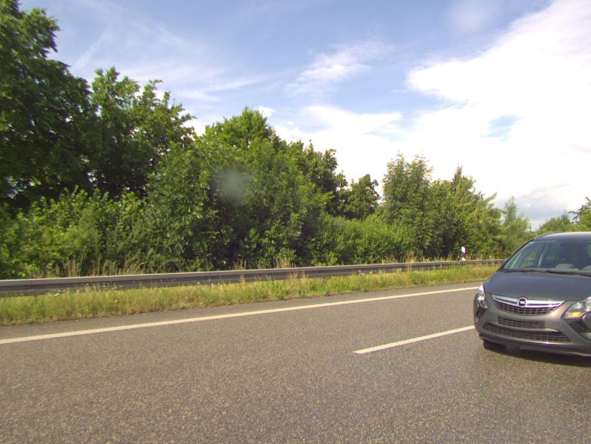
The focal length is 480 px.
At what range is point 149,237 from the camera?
1576 centimetres

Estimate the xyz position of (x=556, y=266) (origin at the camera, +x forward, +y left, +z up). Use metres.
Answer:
(6.84, -3.69, -0.61)

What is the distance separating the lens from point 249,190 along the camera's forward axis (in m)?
18.5

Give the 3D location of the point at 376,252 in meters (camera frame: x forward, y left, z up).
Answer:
(19.97, -3.38, -1.24)

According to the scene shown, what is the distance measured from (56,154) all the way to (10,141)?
1482 mm

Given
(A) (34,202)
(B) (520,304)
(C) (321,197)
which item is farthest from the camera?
(C) (321,197)

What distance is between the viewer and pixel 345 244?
1927 centimetres

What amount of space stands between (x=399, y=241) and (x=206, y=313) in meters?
13.3

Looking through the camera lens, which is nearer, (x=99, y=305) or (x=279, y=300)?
(x=99, y=305)

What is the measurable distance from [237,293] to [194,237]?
13.3 ft

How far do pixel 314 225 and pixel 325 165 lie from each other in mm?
10839

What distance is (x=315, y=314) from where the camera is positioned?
956 centimetres

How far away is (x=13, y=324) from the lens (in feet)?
27.1

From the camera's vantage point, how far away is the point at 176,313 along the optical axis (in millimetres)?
9750

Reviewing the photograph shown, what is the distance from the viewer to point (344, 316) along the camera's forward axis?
936 centimetres

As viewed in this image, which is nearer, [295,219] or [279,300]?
[279,300]

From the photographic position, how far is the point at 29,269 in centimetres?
969

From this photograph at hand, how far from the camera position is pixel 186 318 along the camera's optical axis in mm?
8969

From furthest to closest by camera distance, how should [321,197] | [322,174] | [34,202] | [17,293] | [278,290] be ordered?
[322,174]
[321,197]
[34,202]
[278,290]
[17,293]

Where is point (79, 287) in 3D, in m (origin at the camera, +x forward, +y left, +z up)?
(9.49, 4.36, -1.27)

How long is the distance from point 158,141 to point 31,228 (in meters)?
7.80

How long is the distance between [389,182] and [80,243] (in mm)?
15515

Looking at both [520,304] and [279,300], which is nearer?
[520,304]
